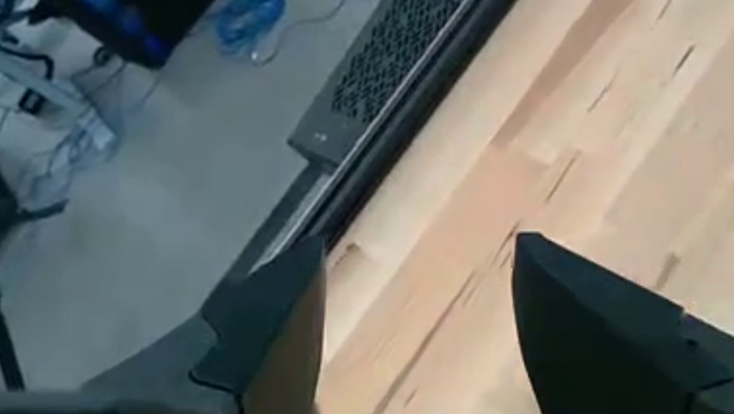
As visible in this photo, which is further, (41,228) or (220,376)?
(41,228)

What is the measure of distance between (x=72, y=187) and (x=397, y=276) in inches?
93.55

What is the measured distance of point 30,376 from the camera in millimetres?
2056

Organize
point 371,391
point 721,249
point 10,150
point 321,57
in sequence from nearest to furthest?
point 721,249 → point 371,391 → point 321,57 → point 10,150

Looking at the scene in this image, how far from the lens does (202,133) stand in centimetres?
209.8

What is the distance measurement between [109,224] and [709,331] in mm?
2313

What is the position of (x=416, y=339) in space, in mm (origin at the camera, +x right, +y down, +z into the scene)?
(28, 74, 362)

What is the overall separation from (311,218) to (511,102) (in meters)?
0.150

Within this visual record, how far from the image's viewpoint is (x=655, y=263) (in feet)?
1.003

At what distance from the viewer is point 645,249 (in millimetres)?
311

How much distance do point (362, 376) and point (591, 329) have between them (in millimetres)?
307

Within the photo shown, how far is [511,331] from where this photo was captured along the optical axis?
33.2 centimetres

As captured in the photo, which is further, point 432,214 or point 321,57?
point 321,57

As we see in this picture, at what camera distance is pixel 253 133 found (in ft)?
6.367

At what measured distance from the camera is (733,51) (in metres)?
0.326

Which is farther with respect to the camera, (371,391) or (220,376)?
(371,391)

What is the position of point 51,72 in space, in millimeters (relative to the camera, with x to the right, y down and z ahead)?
(-1546, -657, 3011)

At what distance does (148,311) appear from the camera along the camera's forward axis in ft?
6.063

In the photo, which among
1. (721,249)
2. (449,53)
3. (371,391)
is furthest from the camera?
(449,53)

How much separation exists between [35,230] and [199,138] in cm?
88.9

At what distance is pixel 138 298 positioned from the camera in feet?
6.258

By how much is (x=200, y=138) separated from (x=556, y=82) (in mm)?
1846

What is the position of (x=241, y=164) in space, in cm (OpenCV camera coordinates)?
(-38.2, -13.2, 190.9)
